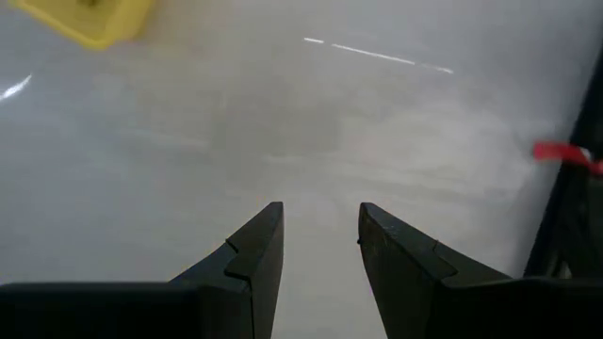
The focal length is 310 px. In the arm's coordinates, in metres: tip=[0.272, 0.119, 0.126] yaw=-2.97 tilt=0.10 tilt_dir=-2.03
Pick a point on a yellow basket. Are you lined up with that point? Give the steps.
Yellow basket: at (111, 24)
Spot straight below the gripper: (302, 146)
Error right in the picture ≈ -0.104 m
Error up in the picture ≈ 0.076 m
Picture right, in the arm's axes = (cos(yaw), sin(yaw)) = (cos(-2.97), sin(-2.97)) = (-0.985, -0.171)
Picture up, in the arm's axes = (-sin(yaw), cos(yaw)) = (0.171, -0.985)
Move = error right · picture right + error up · picture up = -0.104 · (-0.985, -0.171) + 0.076 · (0.171, -0.985) = (0.115, -0.057) m
Goal = tip + move = (0.272, 0.119) + (0.115, -0.057) = (0.387, 0.062) m
Length of the move = √(0.115² + (-0.057)²) = 0.128 m
Lined up (within 0.02 m)? 0.128 ≥ 0.02, so no
